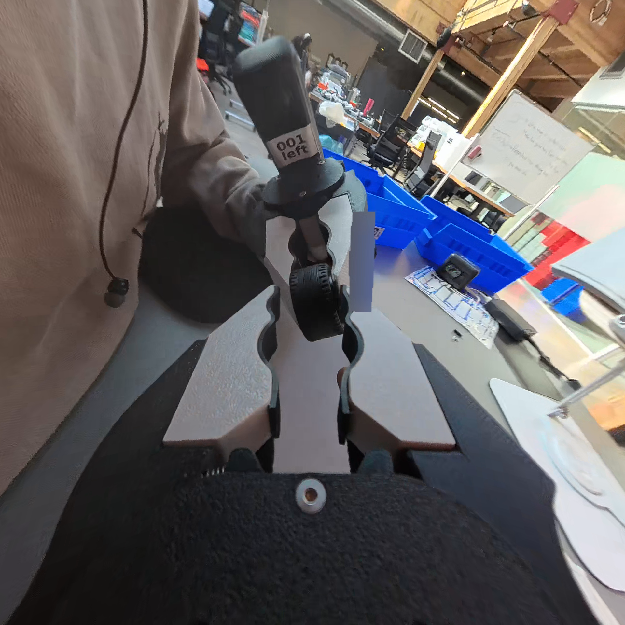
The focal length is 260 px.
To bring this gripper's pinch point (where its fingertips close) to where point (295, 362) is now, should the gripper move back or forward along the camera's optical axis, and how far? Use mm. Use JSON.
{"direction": "forward", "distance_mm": 112}

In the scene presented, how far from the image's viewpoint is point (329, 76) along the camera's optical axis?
477.5 centimetres

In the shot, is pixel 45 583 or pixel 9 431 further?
pixel 9 431

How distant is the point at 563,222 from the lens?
4.01m

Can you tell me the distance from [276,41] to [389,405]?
217mm

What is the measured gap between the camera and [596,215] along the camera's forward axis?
3.64 m

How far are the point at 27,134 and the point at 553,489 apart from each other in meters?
0.49

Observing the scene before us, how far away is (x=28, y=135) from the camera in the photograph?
0.335ft

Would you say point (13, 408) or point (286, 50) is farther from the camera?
point (286, 50)

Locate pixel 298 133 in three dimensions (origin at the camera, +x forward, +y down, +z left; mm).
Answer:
(209, -143, 11)

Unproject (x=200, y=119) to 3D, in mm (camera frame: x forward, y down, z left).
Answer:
(301, -222, 128)

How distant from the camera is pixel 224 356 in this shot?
87 millimetres

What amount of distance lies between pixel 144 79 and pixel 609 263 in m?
0.51

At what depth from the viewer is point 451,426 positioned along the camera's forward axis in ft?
0.22

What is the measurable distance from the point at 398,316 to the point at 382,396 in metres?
0.37

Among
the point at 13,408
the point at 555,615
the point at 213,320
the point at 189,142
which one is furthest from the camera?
the point at 189,142

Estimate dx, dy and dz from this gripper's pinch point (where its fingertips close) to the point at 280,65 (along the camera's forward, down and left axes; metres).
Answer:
(0.011, -0.140, 0.020)

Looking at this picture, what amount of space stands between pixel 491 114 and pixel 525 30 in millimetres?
1629

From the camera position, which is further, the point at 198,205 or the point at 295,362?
the point at 198,205

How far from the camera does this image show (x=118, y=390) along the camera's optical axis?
0.595 feet

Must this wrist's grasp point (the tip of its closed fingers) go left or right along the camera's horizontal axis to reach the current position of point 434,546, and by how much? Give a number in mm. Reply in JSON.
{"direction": "right", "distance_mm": 20}

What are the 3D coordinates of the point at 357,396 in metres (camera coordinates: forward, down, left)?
(0.074, 0.024, -0.013)

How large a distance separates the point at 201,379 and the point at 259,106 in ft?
0.64

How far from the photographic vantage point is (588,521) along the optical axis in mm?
282

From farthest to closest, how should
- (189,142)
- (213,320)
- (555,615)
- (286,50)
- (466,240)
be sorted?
(466,240), (189,142), (213,320), (286,50), (555,615)

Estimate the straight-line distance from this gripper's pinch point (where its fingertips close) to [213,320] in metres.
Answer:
0.14

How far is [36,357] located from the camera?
0.467 ft
